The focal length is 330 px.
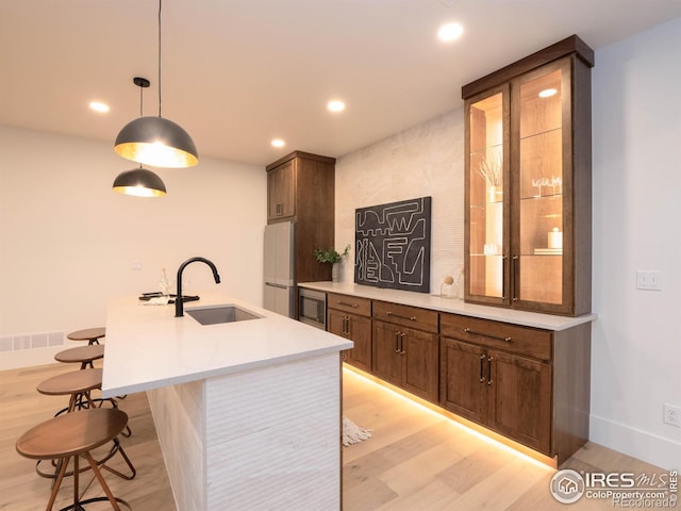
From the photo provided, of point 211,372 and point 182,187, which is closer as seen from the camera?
point 211,372

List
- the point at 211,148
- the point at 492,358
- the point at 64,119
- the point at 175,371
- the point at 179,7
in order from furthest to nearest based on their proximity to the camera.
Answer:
the point at 211,148 > the point at 64,119 > the point at 492,358 > the point at 179,7 > the point at 175,371

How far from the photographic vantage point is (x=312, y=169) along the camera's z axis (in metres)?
4.69

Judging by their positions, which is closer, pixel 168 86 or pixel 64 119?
pixel 168 86

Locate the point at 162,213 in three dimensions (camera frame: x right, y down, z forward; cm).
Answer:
(-243, -57, 453)

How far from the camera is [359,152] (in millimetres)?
4461

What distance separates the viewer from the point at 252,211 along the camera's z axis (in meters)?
5.23

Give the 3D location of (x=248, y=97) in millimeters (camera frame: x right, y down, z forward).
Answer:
(-822, -1411, 2969)

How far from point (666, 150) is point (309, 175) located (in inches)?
142

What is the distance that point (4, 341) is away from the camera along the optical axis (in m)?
3.69

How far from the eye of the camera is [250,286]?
5215 mm

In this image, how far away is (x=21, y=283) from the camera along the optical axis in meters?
3.77

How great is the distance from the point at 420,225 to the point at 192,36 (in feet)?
8.26

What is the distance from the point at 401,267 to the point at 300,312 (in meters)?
1.57

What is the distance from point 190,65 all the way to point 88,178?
262cm

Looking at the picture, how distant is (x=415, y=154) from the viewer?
364cm

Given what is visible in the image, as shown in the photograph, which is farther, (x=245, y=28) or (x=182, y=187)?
(x=182, y=187)

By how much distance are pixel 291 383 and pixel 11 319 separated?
13.8ft

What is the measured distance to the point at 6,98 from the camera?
3.01 m

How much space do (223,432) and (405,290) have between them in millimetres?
2715

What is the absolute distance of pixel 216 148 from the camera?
4.45 metres

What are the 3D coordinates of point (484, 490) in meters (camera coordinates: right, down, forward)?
(0.81, 1.31, 1.86)

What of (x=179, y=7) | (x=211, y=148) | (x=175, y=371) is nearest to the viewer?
(x=175, y=371)
